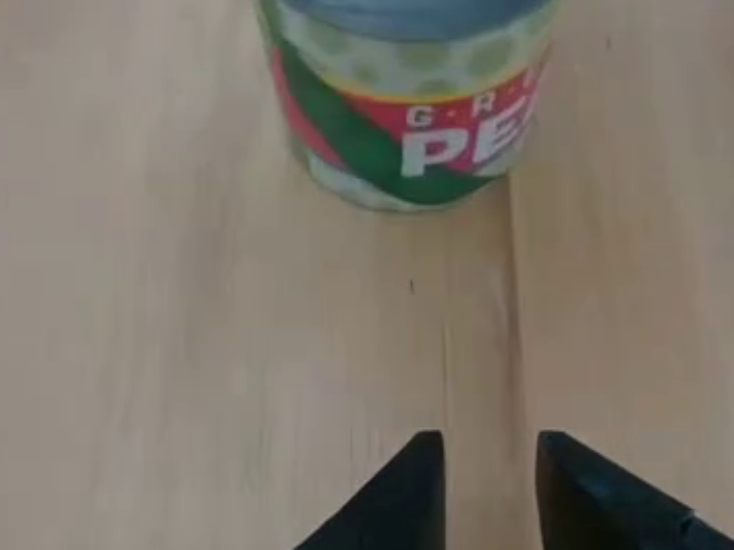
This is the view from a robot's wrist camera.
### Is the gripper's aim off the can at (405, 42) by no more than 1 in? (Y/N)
N.

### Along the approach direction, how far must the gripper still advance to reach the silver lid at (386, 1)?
The silver lid at (386, 1) is 2.4 cm ahead.

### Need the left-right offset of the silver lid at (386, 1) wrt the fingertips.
1.9 cm left, roughly.

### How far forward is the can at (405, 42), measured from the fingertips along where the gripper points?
About 2.4 cm.

